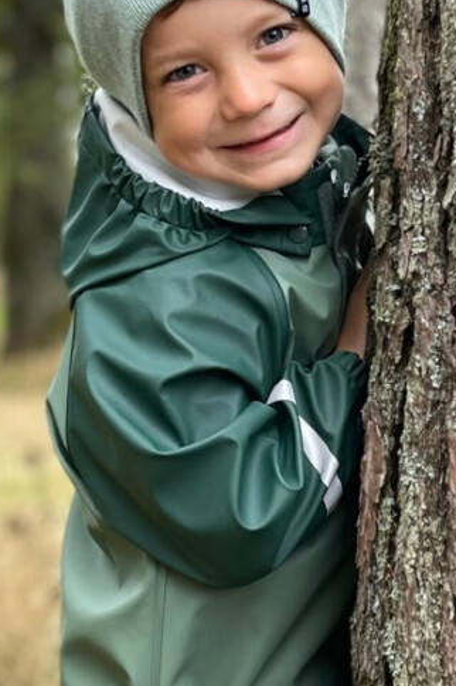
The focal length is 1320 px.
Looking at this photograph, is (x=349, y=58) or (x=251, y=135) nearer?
(x=251, y=135)

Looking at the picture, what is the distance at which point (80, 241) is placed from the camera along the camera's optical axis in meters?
1.70

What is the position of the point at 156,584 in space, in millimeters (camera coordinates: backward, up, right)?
(-1597, -291, -86)

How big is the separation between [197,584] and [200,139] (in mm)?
540

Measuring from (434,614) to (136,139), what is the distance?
0.70 metres

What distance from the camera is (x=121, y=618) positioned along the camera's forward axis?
162 centimetres

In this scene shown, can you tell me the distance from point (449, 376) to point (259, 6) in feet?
1.69

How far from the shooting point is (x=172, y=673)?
5.20 ft

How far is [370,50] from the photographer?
3.49 metres

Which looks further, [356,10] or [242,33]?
[356,10]

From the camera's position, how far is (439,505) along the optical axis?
1436 mm

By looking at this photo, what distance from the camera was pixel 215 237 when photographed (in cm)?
161

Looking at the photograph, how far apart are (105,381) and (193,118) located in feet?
1.12

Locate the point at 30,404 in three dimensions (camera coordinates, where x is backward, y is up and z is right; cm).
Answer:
(-1275, -59, -190)

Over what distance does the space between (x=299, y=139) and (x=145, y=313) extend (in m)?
0.31

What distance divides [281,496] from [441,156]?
0.42 m

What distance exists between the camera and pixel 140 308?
155cm

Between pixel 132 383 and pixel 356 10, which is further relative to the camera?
pixel 356 10

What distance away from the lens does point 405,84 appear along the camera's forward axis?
1.50 metres

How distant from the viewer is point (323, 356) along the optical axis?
172cm

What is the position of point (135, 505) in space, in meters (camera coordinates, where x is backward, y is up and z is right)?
(-1.56, -0.19, -0.11)
